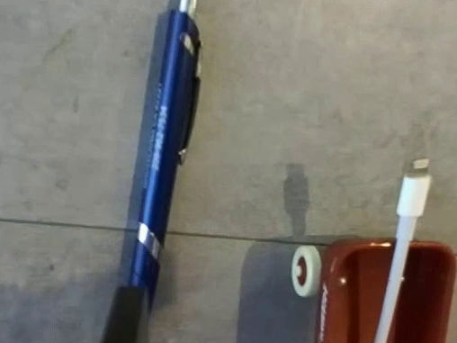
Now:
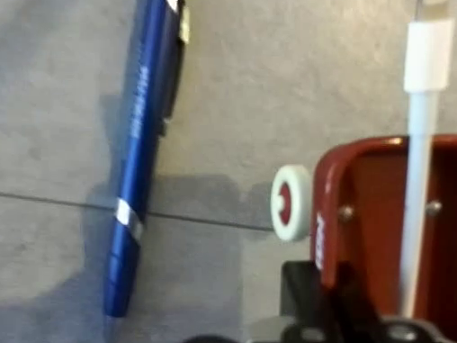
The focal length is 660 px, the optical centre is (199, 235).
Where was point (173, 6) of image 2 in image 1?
[189, 49]
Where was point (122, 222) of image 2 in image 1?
[143, 244]
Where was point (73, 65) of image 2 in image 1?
[95, 102]
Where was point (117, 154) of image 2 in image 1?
[138, 182]
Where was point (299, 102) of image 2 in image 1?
[304, 125]
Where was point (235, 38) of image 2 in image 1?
[245, 70]
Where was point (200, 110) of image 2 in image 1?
[213, 137]
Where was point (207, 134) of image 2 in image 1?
[219, 159]
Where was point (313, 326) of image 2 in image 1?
on the gripper
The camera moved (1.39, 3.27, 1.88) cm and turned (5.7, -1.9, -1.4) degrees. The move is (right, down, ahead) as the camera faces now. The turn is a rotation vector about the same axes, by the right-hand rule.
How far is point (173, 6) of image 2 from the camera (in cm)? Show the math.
Same point in image 1: (189, 49)
Lens distortion: small
Corrected for the turn = (189, 49) rotated by (-5.7, 1.9, 1.4) degrees = (215, 118)
Parallax in y = 118 - 6 = 112 px
Pixels from centre = 118 - 235 = -117 px
Depth = (focal length * move down - pixels from centre * move ahead) / parallax = (660 * 3.27 - (-117) * 1.88) / 112 = (2158.2 - (-219.96)) / 112 = 2378.16 / 112 = 21.2 cm
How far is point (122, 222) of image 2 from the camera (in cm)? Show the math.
Same point in image 1: (143, 244)
Lens distortion: small
Corrected for the turn = (143, 244) rotated by (-5.7, 1.9, 1.4) degrees = (164, 309)
Parallax in y = 309 - 222 = 87 px
Pixels from centre = 309 - 235 = 74 px
Depth = (focal length * move down - pixels from centre * move ahead) / parallax = (660 * 3.27 - 74 * 1.88) / 87 = (2158.2 - 139.12) / 87 = 2019.08 / 87 = 23.2 cm
